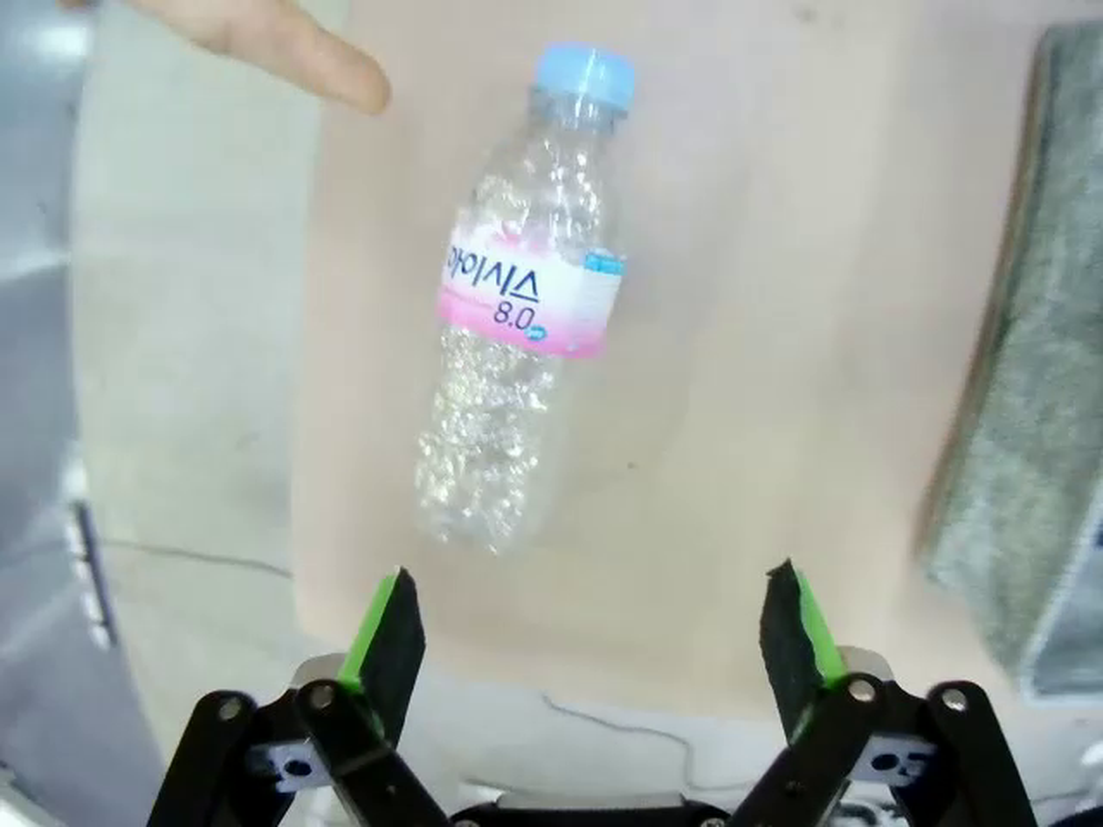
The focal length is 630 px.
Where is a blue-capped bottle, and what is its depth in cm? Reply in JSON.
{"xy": [535, 266], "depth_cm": 17.2}
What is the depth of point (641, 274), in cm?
22.1
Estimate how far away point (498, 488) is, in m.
0.209
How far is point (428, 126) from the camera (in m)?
0.208
